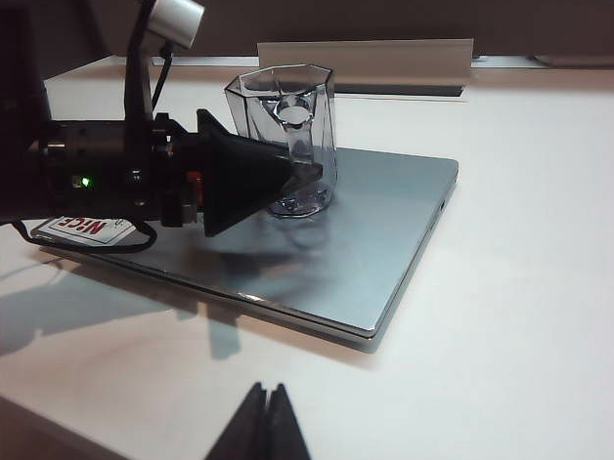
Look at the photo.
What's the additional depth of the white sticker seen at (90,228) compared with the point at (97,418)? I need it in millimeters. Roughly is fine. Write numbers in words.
one hundred thirty-five millimetres
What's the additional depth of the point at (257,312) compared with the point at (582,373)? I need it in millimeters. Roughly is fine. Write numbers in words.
fifty-eight millimetres
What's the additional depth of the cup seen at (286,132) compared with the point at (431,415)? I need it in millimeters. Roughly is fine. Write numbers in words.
seventy-one millimetres
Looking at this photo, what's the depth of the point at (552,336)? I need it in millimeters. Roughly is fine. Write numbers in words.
two hundred sixty-one millimetres
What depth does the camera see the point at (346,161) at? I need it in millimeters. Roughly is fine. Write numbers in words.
four hundred thirty-eight millimetres
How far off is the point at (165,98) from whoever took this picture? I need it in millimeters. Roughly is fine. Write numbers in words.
seven hundred sixty-four millimetres
